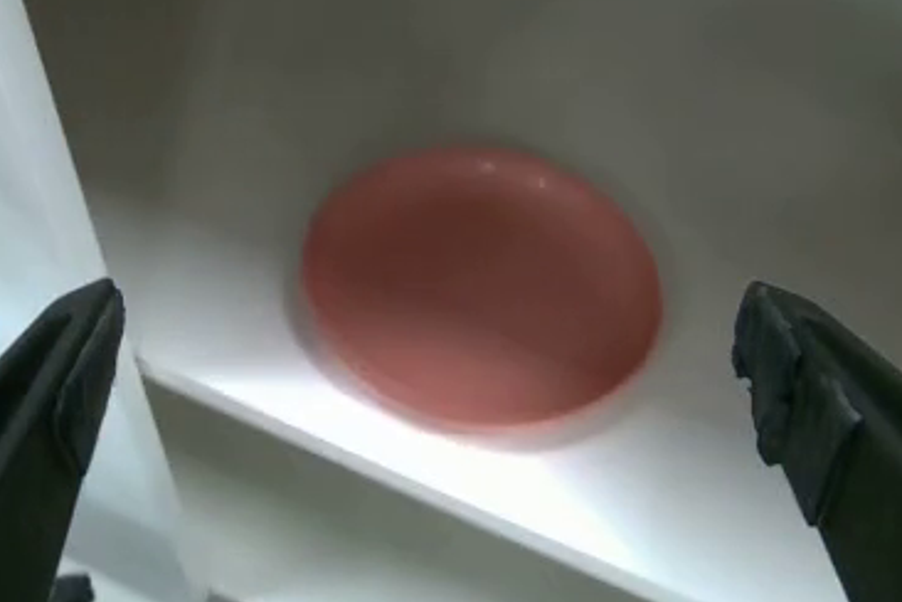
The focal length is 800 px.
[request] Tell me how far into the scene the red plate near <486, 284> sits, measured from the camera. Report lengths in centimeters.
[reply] 35.6 centimeters, roughly.
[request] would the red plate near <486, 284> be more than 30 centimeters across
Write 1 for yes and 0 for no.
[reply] 0
